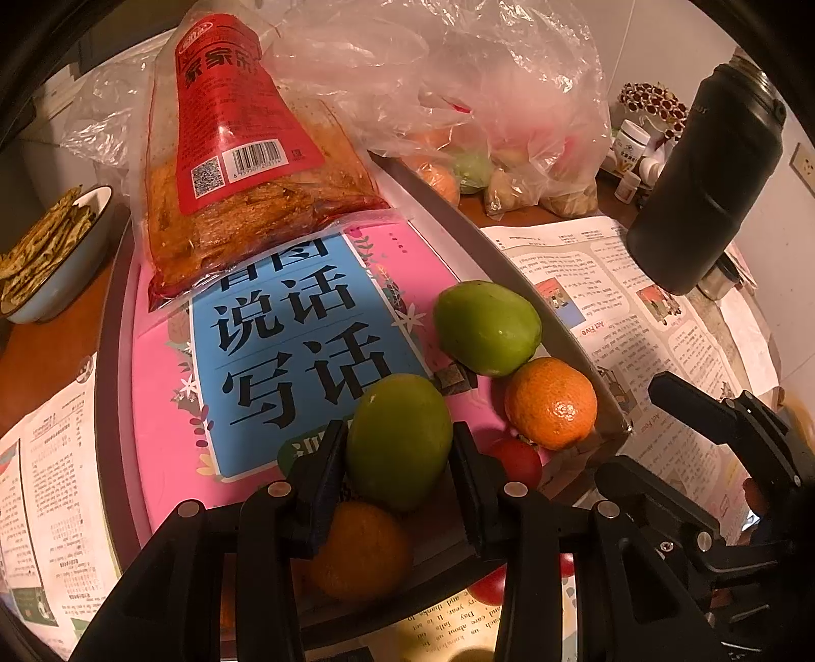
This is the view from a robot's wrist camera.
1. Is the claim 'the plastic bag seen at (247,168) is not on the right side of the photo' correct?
Yes
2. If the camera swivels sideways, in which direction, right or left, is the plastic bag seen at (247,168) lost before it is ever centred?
Right
